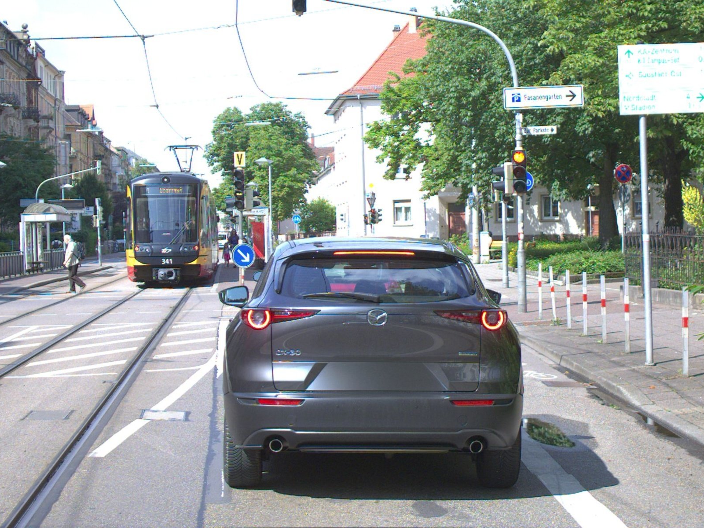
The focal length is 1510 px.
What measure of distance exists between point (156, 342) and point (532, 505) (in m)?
13.3

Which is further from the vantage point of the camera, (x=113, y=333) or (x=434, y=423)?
(x=113, y=333)

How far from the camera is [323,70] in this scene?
206ft

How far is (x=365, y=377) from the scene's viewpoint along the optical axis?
8.57 m

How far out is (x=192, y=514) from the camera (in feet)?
27.7

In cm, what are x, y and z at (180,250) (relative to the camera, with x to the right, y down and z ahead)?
(-506, -41, 4447)

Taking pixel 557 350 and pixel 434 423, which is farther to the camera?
pixel 557 350

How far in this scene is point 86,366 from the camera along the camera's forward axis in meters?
17.8

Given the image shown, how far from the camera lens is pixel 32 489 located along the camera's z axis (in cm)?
912

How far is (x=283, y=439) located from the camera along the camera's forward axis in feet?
27.6

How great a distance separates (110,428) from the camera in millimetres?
11824

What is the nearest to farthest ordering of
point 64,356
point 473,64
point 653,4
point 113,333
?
point 64,356, point 113,333, point 653,4, point 473,64

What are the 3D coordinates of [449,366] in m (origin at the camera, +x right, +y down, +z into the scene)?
(0.55, 0.58, 8.52)

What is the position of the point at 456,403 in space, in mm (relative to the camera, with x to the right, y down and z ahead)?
(583, 776, 8459)

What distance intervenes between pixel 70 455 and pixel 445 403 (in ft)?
10.8

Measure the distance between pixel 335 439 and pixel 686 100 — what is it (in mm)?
9305

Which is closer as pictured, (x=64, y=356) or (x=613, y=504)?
(x=613, y=504)

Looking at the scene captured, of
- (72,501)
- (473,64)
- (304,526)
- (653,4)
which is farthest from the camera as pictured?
(473,64)

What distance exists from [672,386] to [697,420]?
1844 mm

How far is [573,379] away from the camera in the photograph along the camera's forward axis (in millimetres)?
16727

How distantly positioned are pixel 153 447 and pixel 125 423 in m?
1.41

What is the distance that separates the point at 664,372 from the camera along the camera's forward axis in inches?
637

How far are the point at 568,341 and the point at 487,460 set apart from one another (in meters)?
11.9
